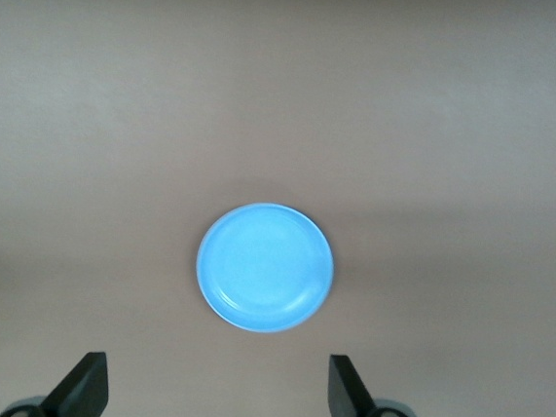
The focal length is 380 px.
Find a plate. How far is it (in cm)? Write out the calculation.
Position in the image: (265, 258)
Opposite edges: (197, 267), (332, 267)
Apparent size = 332 - 197 = 135 px
True size ≈ 19.9 cm
Distance = focal length · true size / apparent size = 380 · 19.9 / 135 = 56.0 cm
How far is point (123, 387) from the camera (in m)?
0.620
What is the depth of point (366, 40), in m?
0.506
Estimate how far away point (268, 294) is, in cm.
57.1
